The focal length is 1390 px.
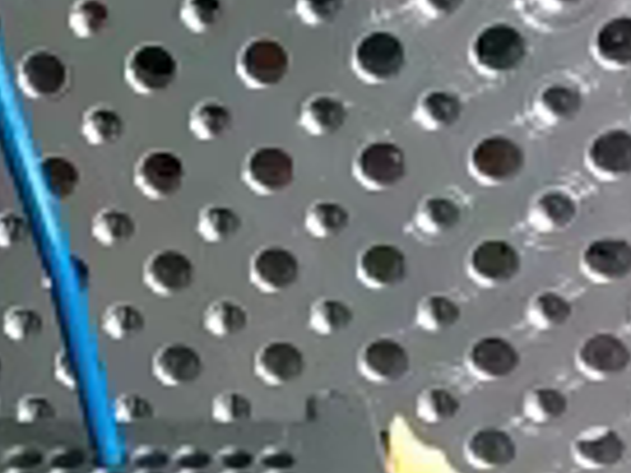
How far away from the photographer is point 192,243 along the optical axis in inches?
10.37

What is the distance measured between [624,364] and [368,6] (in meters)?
0.086

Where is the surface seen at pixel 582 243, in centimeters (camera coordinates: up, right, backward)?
(-0.1, 4.8, -26.4)

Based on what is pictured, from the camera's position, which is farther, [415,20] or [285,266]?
[285,266]

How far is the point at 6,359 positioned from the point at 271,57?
0.080 meters

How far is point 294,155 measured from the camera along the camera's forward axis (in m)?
0.257

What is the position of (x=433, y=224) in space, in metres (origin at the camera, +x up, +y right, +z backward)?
(0.002, 0.022, -0.264)

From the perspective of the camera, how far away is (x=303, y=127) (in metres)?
0.255

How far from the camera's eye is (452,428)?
0.279 m

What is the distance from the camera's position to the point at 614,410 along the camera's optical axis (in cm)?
27.8

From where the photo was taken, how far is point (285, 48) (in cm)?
24.9

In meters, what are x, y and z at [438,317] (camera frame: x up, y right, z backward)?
(-0.016, 0.023, -0.273)

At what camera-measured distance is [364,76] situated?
251mm

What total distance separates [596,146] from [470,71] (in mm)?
28

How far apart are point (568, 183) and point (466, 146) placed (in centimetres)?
1.9

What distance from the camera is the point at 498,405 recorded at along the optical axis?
0.278m

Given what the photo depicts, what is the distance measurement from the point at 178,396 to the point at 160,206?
4.1cm

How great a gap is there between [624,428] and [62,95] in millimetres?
126

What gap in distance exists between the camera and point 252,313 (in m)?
0.269
